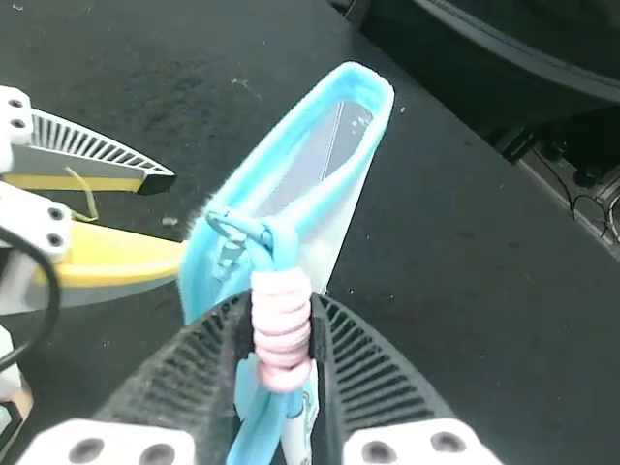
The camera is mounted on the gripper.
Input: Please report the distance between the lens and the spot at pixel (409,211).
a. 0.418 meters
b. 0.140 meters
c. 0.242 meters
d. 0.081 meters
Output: a. 0.418 meters
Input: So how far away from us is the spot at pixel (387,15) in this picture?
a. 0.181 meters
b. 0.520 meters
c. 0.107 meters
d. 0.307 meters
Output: b. 0.520 meters
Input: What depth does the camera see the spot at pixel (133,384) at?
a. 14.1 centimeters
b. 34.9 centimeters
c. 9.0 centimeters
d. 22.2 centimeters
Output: c. 9.0 centimeters
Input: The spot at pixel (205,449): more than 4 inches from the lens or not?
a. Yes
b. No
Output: b. No
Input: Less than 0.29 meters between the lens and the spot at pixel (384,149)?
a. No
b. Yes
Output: a. No
